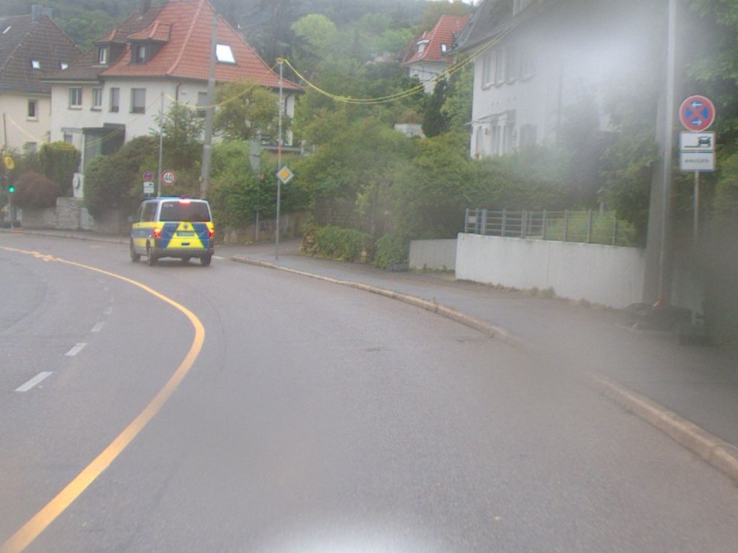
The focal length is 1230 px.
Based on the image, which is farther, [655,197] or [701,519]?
[655,197]

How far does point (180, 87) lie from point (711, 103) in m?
55.9

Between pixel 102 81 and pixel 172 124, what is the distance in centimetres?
1661

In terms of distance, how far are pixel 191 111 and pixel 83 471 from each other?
5360cm

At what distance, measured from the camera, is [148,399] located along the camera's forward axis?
11.0m

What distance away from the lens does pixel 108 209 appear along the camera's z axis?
211 feet

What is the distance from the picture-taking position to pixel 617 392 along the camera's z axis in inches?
423

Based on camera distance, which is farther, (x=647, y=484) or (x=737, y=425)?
(x=737, y=425)

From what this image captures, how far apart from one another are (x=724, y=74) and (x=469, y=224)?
13649 mm

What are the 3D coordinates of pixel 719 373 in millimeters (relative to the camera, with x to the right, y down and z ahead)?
(3303, 883, 11430)

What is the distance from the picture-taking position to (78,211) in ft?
222

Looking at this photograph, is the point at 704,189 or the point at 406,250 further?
the point at 406,250

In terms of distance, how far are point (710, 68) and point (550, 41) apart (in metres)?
24.4

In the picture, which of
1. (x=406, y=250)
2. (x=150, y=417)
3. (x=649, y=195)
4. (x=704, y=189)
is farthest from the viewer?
(x=406, y=250)

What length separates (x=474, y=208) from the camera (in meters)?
33.1

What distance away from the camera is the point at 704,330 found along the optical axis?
14389mm

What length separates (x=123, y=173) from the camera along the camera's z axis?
61.9 metres

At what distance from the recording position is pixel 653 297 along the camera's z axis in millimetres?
16761

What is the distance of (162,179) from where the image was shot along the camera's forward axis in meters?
52.1

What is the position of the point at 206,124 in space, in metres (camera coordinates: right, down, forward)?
(-7.81, -7.04, 60.18)

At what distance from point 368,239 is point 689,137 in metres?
22.8

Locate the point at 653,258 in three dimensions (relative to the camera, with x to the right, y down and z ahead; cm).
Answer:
(392, -24, 1671)

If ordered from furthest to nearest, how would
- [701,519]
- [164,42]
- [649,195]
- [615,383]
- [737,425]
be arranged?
[164,42], [649,195], [615,383], [737,425], [701,519]
